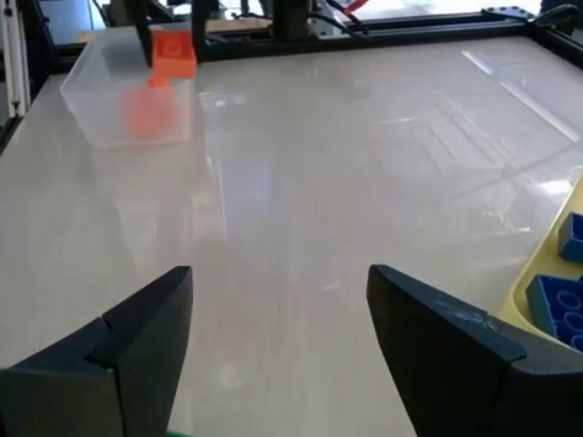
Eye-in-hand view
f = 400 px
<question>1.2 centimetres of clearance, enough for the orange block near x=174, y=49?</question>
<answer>no</answer>
